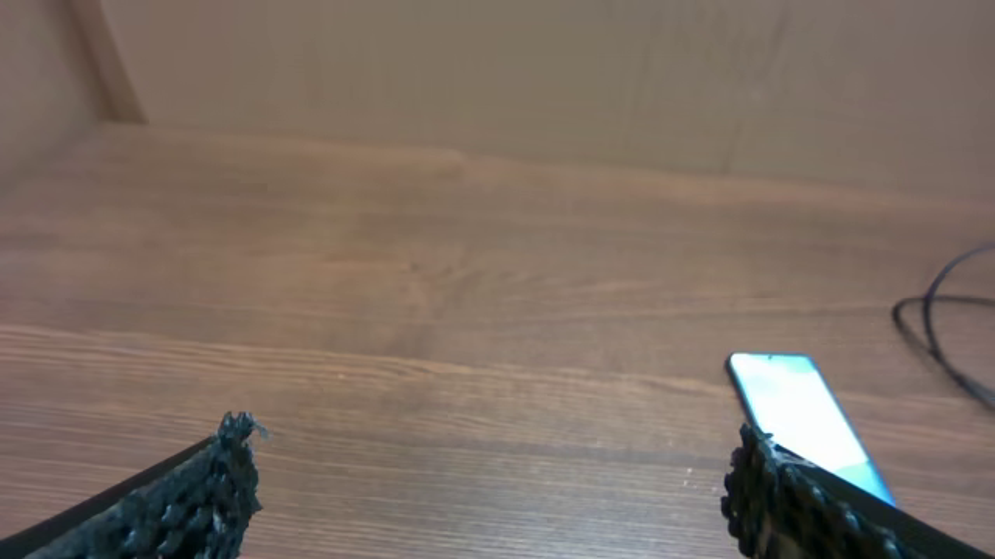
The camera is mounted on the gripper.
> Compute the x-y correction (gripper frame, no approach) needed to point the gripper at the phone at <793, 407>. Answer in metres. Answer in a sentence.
The alignment correction needed for the phone at <793, 407> in the gripper's own frame is 0.237m to the right and 0.197m down.
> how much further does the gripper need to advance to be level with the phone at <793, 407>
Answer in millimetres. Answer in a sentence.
Ignoring sideways offset, the phone at <793, 407> is ahead of the fingertips along the gripper's pointing direction by 247mm.
